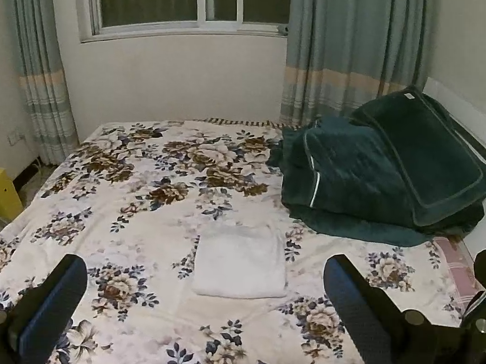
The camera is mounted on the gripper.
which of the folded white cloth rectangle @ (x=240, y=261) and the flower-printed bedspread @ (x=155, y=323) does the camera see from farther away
Depth comparison of the folded white cloth rectangle @ (x=240, y=261) and the flower-printed bedspread @ (x=155, y=323): the farther is the folded white cloth rectangle.
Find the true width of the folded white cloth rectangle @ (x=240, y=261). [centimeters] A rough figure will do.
Width-wise, the folded white cloth rectangle @ (x=240, y=261) comes in at 26 centimeters.
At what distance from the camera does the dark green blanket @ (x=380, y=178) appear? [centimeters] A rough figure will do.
Measured from the camera, the dark green blanket @ (x=380, y=178) is 82 centimeters away.
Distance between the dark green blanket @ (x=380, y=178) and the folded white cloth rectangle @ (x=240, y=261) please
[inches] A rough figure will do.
The dark green blanket @ (x=380, y=178) and the folded white cloth rectangle @ (x=240, y=261) are 21 inches apart.
